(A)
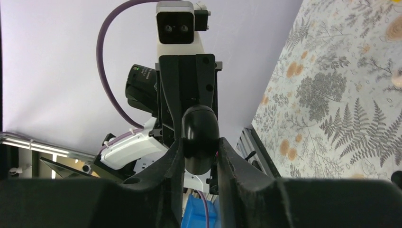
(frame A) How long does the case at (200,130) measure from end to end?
Best guess, 5 centimetres.
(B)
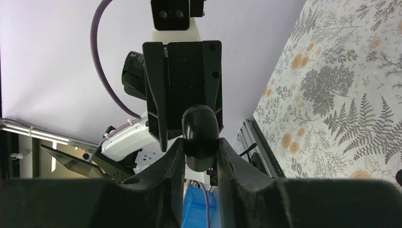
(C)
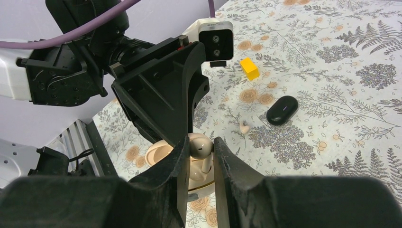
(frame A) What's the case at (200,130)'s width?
My estimate is 2 centimetres.
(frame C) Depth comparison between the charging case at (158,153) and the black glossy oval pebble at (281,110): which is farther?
Looks like the black glossy oval pebble.
